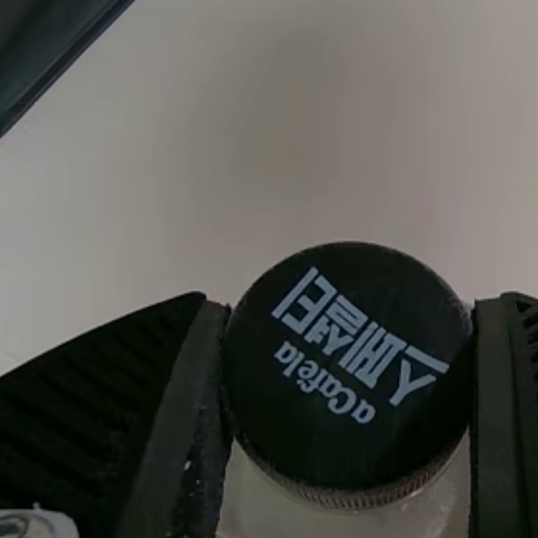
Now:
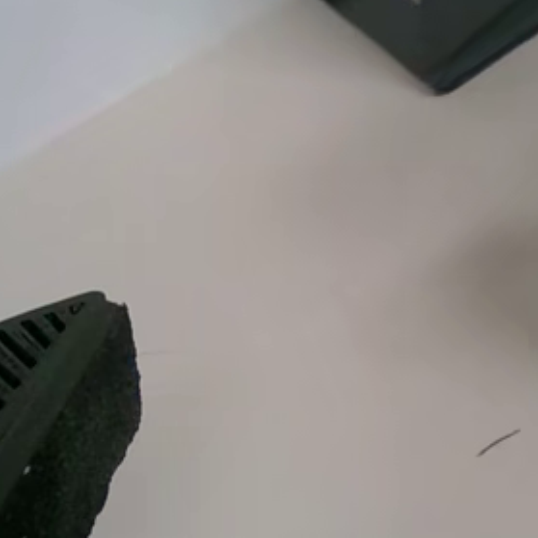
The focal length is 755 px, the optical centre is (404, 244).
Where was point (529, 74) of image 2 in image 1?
[101, 88]
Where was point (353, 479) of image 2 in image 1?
out of view
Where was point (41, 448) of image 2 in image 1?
on the gripper
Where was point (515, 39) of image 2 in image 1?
[72, 46]
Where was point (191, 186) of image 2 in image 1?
out of view
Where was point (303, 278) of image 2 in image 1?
out of view
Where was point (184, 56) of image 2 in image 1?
out of view
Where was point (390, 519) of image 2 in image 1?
out of view
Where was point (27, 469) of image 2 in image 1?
on the gripper
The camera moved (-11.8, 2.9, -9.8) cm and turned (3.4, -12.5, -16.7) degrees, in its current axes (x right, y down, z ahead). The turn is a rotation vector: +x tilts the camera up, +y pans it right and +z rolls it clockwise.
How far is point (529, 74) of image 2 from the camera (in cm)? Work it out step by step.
Same point in image 1: (101, 88)
Lens distortion: small
Corrected for the turn = (101, 88) rotated by (-3.4, 12.5, 16.7) degrees = (326, 89)
Parallax in x = 326 - 529 = -203 px
Pixels from centre = 326 - 404 = -78 px
Depth = (focal length * move right - pixels from centre * move ahead) / parallax = (755 * (-11.8) - (-78) * (-9.8)) / (-203) = (-8909 - 764.4) / (-203) = -9673.4 / (-203) = 47.7 cm
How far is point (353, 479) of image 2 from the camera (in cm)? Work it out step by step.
Same point in image 1: out of view, so can't triangulate
Estimated depth: about 35.4 cm
